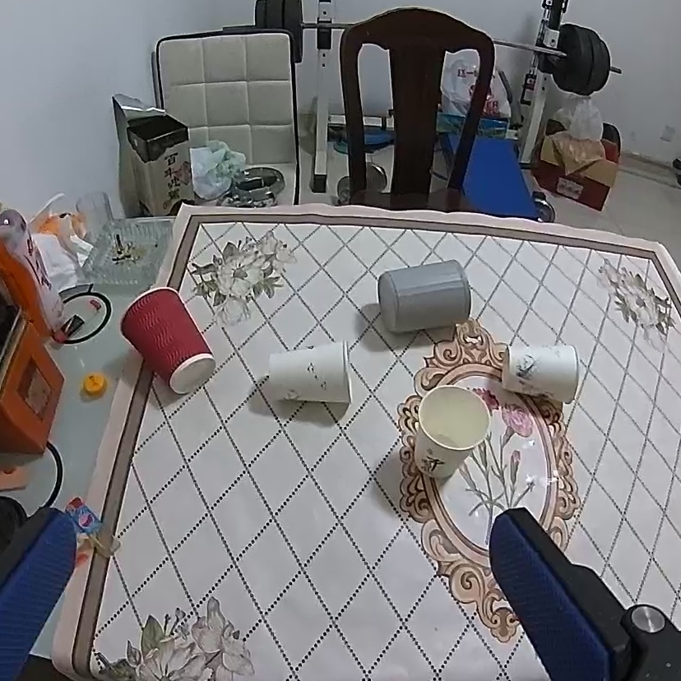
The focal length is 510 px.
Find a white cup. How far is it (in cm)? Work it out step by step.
Position in the image: (311, 372)
Edges: (267, 376), (348, 372)
Apparent span = sqrt((348 - 267)**2 + (376 - 372)**2) = 81 px
True span ~ 8.9 cm
Distance = focal length * true span / apparent span = 510 * 8.9 / 81 = 56.0 cm
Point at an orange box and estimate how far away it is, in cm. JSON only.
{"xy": [21, 399], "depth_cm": 51.7}
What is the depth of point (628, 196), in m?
2.092
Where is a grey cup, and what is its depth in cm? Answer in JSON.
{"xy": [422, 296], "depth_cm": 58.7}
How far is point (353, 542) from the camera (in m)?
0.484
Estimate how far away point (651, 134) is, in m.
2.103
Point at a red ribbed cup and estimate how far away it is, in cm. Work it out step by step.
Position in the image: (167, 339)
Edges: (138, 298), (204, 383)
Apparent span = sqrt((204 - 138)**2 + (383 - 298)**2) = 108 px
True span ~ 12.8 cm
Distance = focal length * true span / apparent span = 510 * 12.8 / 108 = 60.4 cm
